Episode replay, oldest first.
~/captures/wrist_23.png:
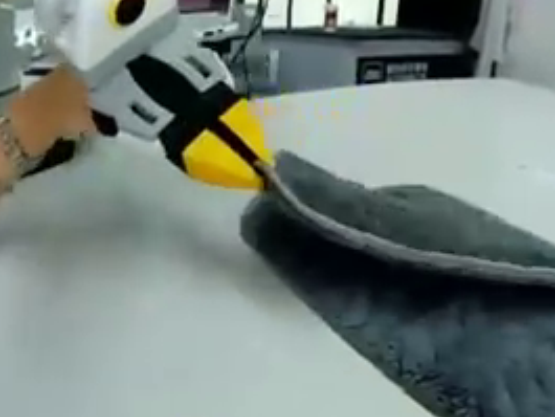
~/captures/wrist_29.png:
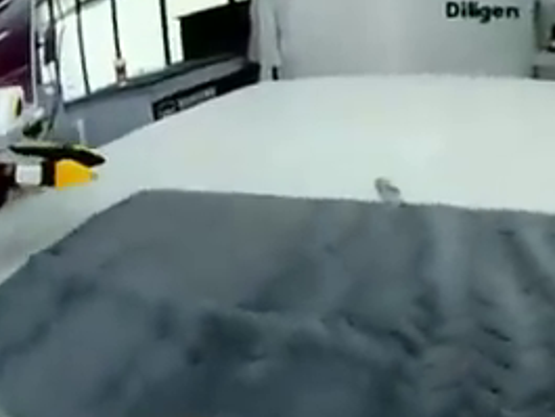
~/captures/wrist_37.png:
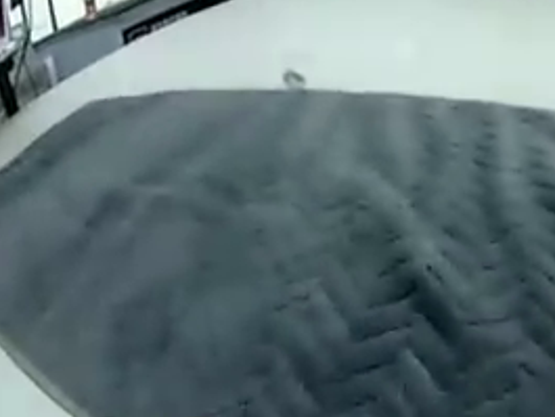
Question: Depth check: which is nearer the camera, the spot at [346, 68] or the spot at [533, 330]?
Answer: The spot at [533, 330] is in front.

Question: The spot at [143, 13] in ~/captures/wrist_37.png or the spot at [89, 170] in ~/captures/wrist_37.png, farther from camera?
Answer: It would be the spot at [143, 13] in ~/captures/wrist_37.png.

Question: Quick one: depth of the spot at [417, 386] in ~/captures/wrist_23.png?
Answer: Approximately 17.9 cm.

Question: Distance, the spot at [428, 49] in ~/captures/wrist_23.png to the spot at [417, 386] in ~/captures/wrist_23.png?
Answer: 252.6 cm or so.

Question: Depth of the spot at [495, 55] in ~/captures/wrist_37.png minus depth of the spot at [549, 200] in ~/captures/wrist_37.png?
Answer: by 23.0 cm

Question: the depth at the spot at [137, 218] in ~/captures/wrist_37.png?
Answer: Roughly 29.3 cm from the viewpoint.

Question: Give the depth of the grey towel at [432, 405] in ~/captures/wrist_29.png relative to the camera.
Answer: Approximately 18.1 cm.

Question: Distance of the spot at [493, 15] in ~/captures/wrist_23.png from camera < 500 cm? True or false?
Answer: true

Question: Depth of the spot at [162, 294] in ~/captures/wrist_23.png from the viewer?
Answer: It's 27.5 cm away.

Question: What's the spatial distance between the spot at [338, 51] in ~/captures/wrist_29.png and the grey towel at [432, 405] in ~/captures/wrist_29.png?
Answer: approx 282.1 cm

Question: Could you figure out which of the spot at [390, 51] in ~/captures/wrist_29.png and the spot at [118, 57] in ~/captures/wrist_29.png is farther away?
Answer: The spot at [118, 57] in ~/captures/wrist_29.png is the more distant one.

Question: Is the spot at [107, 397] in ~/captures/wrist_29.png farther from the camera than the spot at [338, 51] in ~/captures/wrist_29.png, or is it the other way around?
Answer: That's the spot at [338, 51] in ~/captures/wrist_29.png.

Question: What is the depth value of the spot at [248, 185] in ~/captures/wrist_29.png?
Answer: Roughly 51.3 cm from the viewpoint.

